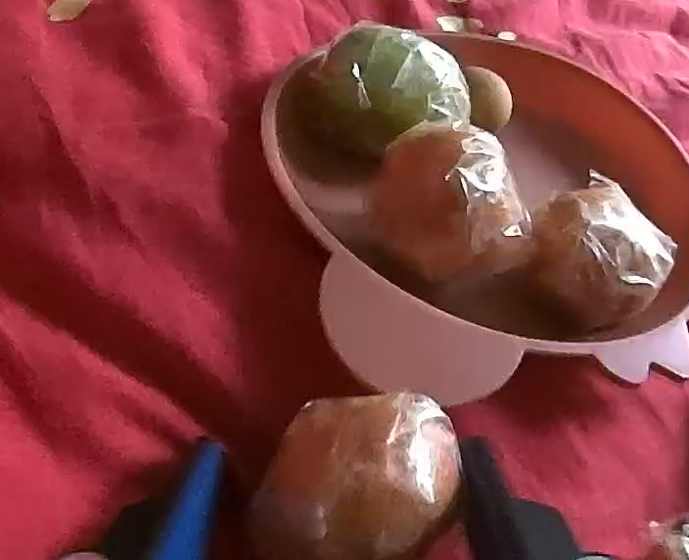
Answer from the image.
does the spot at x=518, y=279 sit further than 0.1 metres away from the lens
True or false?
true
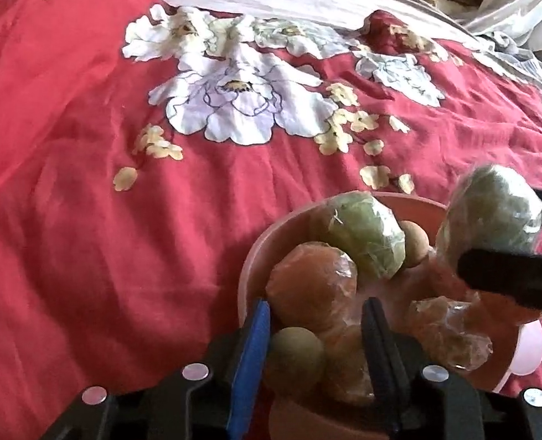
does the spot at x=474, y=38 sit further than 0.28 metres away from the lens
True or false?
true
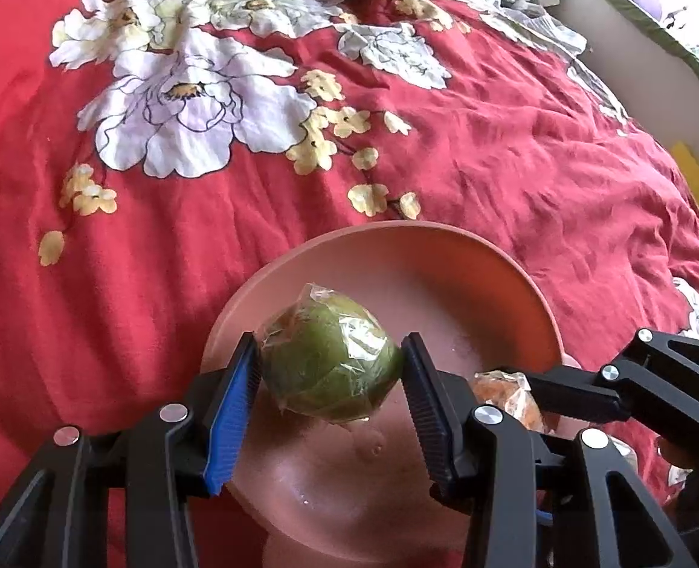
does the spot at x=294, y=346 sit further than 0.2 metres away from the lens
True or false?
false
